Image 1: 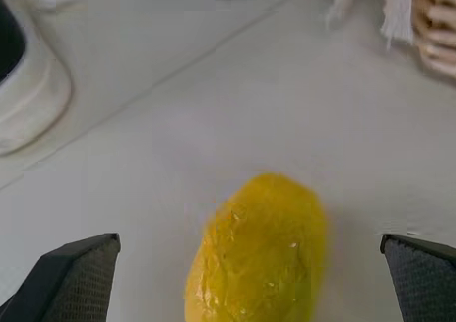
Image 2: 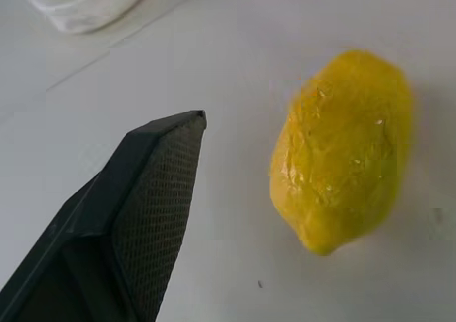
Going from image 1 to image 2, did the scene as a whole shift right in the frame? yes
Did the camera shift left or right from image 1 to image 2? left
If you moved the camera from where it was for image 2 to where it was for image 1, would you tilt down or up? up
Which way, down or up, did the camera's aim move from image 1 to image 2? down
